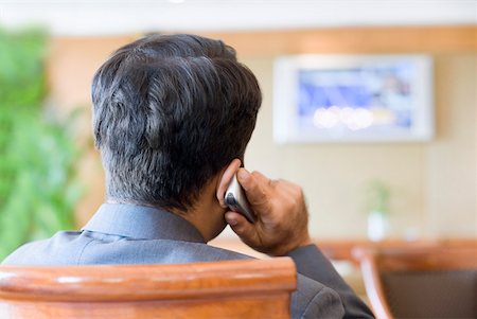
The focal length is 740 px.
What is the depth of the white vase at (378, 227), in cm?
710.5
